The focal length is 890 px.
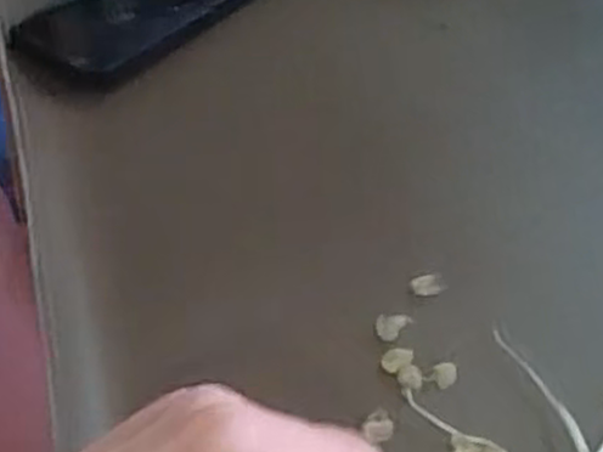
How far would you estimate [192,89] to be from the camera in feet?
1.517

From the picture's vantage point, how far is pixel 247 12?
0.481 meters

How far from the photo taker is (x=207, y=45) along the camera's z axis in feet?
1.562

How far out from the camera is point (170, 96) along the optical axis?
461mm

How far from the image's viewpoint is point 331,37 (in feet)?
1.554

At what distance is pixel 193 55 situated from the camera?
18.49 inches

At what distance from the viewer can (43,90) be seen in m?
0.457

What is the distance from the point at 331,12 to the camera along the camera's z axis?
0.476 meters
